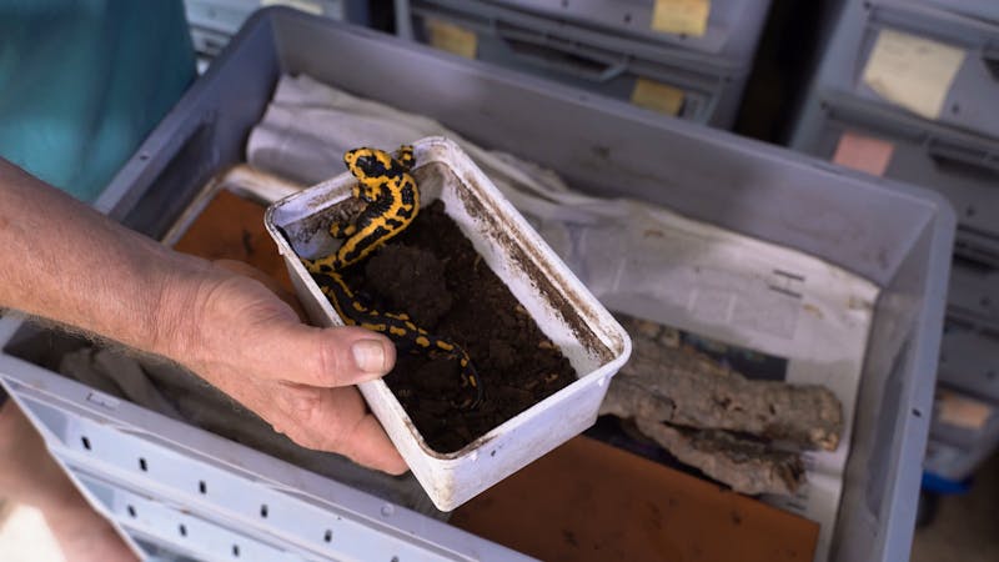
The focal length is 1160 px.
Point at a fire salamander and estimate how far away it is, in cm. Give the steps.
Location: (370, 235)
Edges: (355, 150), (460, 405)
Size in pixels = √((460 - 355)² + (405 - 150)²) = 276 px
Physical size ≈ 13.5 cm
Depth = focal length · physical size / size in pixels = 1160 · 13.5 / 276 = 56.7 cm
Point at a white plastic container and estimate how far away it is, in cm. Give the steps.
Location: (525, 285)
Edges: (350, 175), (565, 440)
Size in pixels = √((565 - 350)² + (440 - 175)²) = 341 px
Physical size ≈ 16.0 cm
Depth = focal length · physical size / size in pixels = 1160 · 16.0 / 341 = 54.4 cm
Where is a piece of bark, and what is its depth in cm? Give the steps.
Location: (716, 394)
Edges: (621, 369), (841, 428)
Size in pixels = √((841 - 621)² + (428 - 369)²) = 228 px
Physical size ≈ 12.3 cm
Depth = focal length · physical size / size in pixels = 1160 · 12.3 / 228 = 62.6 cm
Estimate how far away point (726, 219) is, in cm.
70.6
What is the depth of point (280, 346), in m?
0.468
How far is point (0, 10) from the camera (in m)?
0.568
